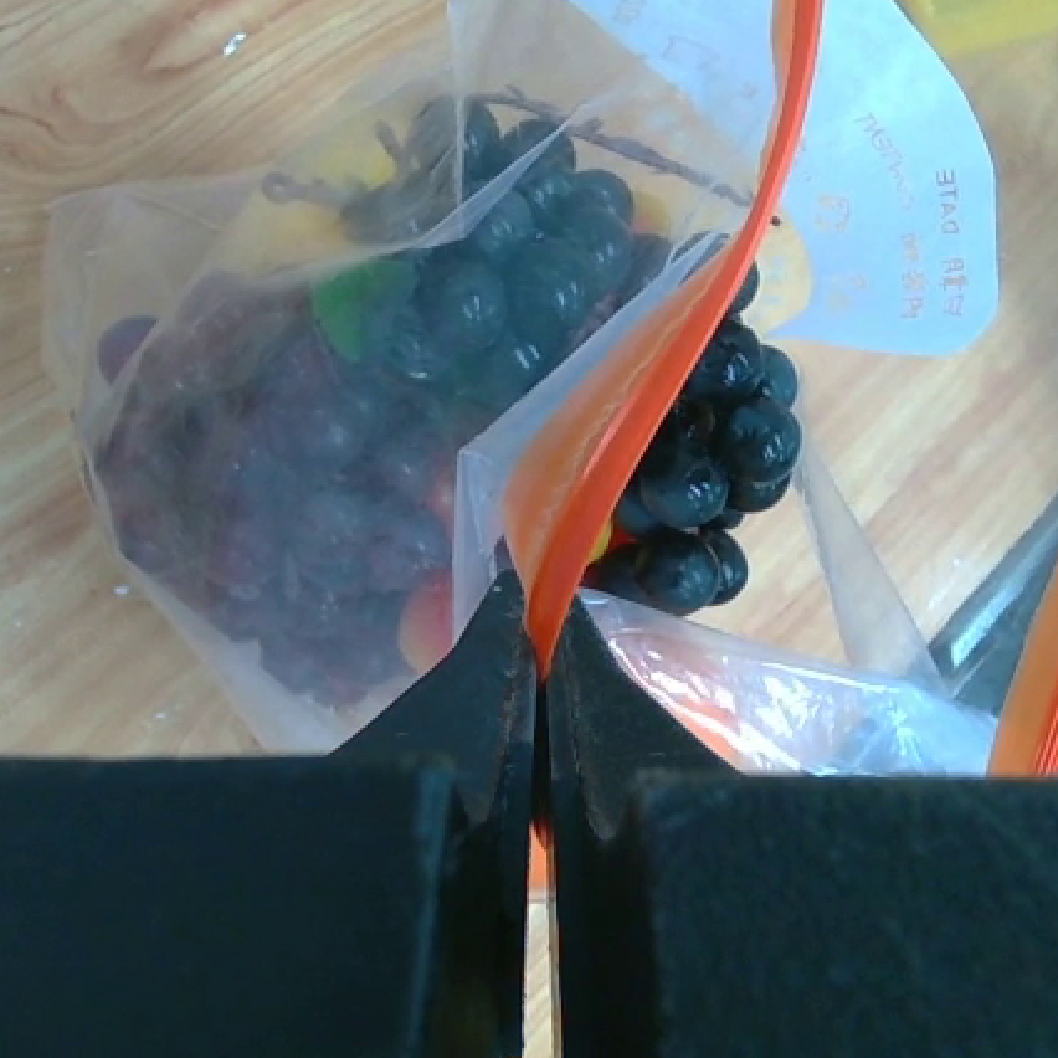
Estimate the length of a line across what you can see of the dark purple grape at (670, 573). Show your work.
Actual size ≈ 1.9 cm
Edge pixels: (637, 573), (718, 573)
Size in the image = 718 - 637 = 81 px
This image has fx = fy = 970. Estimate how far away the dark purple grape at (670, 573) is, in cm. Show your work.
Depth = focal length · actual size / size in the image = 970 · 1.9 / 81 = 22.8 cm
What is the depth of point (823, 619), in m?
0.409
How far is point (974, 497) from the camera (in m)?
0.450
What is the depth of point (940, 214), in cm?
19.0
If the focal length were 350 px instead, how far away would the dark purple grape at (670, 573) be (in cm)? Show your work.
Depth = focal length · actual size / size in the image = 350 · 1.9 / 81 = 8.2 cm
